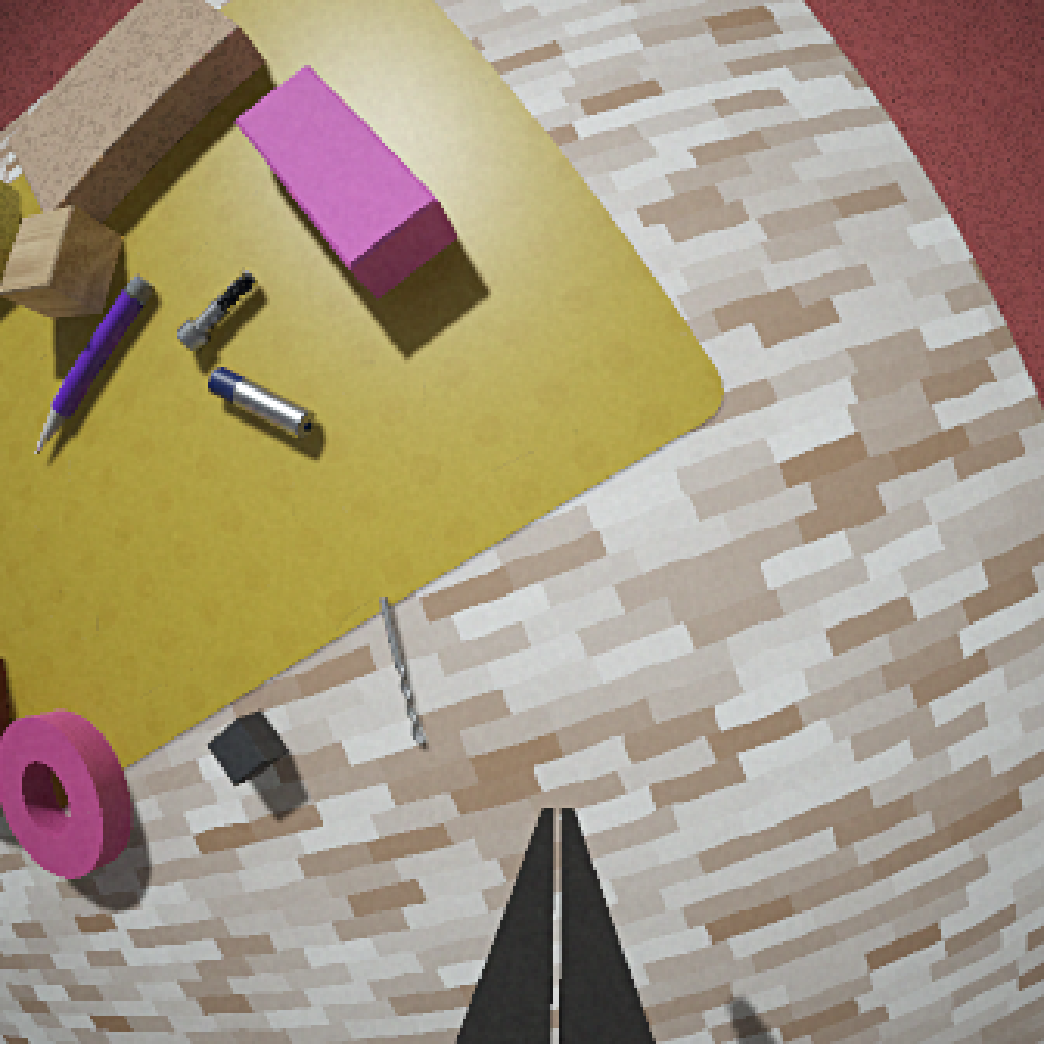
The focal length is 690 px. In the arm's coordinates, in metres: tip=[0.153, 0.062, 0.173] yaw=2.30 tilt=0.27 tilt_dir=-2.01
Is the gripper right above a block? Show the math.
Block: pixel (349, 181)
Going straight down, the gripper lands at: (591, 713)
Error right in the image ≈ -0.078 m
Error up in the image ≈ 0.171 m
Image right, in the arm's axes = (cos(yaw), sin(yaw)) = (cos(2.30), sin(2.30)) = (-0.666, 0.746)
Image up, in the arm's axes = (-sin(yaw), cos(yaw)) = (-0.746, -0.666)
Move = error right * image right + error up * image up = -0.078 * (-0.666, 0.746) + 0.171 * (-0.746, -0.666) = (-0.076, -0.172) m
New position = tip + move = (0.153, 0.062) + (-0.076, -0.172) = (0.077, -0.110) m
Length of the move = sqrt((-0.076)^2 + (-0.172)^2) = 0.188 m
Lined up (within 0.02 m)? 0.188 >= 0.02, so no
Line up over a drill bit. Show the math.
Drill bit: pixel (399, 663)
Going straight down, the gripper lands at: (591, 713)
Error right in the image ≈ -0.062 m
Error up in the image ≈ 0.015 m
Image right, in the arm's axes = (cos(yaw), sin(yaw)) = (cos(2.30), sin(2.30)) = (-0.666, 0.746)
Image up, in the arm's axes = (-sin(yaw), cos(yaw)) = (-0.746, -0.666)
Move = error right * image right + error up * image up = -0.062 * (-0.666, 0.746) + 0.015 * (-0.746, -0.666) = (0.030, -0.056) m
New position = tip + move = (0.153, 0.062) + (0.030, -0.056) = (0.183, 0.006) m
Length of the move = sqrt(0.030^2 + (-0.056)^2) = 0.064 m
Lined up before moving (within 0.02 m)? 0.064 >= 0.02, so no
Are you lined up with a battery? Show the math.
Battery: pixel (262, 402)
Going straight down, the gripper lands at: (591, 713)
Error right in the image ≈ -0.111 m
Error up in the image ≈ 0.101 m
Image right, in the arm's axes = (cos(yaw), sin(yaw)) = (cos(2.30), sin(2.30)) = (-0.666, 0.746)
Image up, in the arm's axes = (-sin(yaw), cos(yaw)) = (-0.746, -0.666)
Move = error right * image right + error up * image up = -0.111 * (-0.666, 0.746) + 0.101 * (-0.746, -0.666) = (-0.001, -0.150) m
New position = tip + move = (0.153, 0.062) + (-0.001, -0.150) = (0.152, -0.088) m
Length of the move = sqrt((-0.001)^2 + (-0.150)^2) = 0.150 m
Lined up (within 0.02 m)? 0.150 >= 0.02, so no
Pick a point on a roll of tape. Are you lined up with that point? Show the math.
Roll of tape: pixel (85, 781)
Going straight down, the gripper lands at: (591, 713)
Error right in the image ≈ -0.190 m
Error up in the image ≈ -0.038 m
Image right, in the arm's axes = (cos(yaw), sin(yaw)) = (cos(2.30), sin(2.30)) = (-0.666, 0.746)
Image up, in the arm's axes = (-sin(yaw), cos(yaw)) = (-0.746, -0.666)
Move = error right * image right + error up * image up = -0.190 * (-0.666, 0.746) + (-0.038) * (-0.746, -0.666) = (0.155, -0.116) m
New position = tip + move = (0.153, 0.062) + (0.155, -0.116) = (0.308, -0.054) m
Length of the move = sqrt(0.155^2 + (-0.116)^2) = 0.194 m
Lined up (within 0.02 m)? 0.194 >= 0.02, so no
